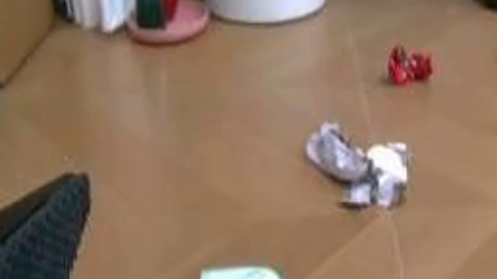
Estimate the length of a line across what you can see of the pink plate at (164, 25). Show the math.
Real size: about 20.6 cm
Endpoints: (134, 39), (205, 9)
Size in pixels = sqrt((205 - 134)^2 + (39 - 9)^2) = 77 px
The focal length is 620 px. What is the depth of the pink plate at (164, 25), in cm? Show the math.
Distance from the camera = focal length * real size / size in pixels = 620 * 20.6 / 77 = 165.9 cm
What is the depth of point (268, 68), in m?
1.402
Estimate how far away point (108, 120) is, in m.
1.244
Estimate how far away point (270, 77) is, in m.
1.367
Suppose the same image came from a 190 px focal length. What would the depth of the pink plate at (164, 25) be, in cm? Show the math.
Distance from the camera = focal length * real size / size in pixels = 190 * 20.6 / 77 = 50.8 cm
